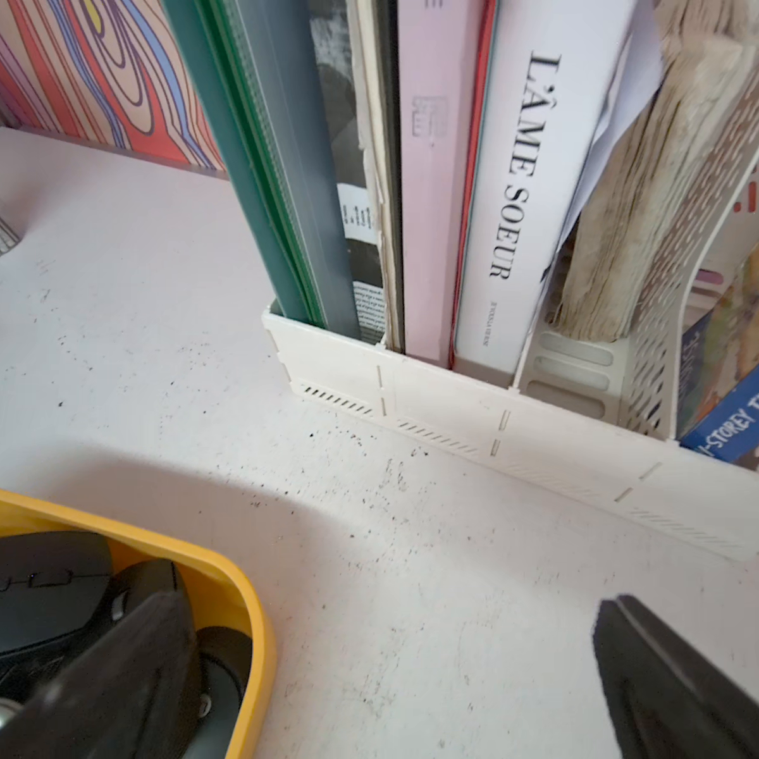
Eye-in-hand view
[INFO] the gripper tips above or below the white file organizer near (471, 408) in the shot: below
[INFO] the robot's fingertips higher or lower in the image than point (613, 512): lower
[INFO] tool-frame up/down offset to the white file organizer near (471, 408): down: 5 centimeters
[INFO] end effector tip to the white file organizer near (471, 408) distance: 18 centimeters
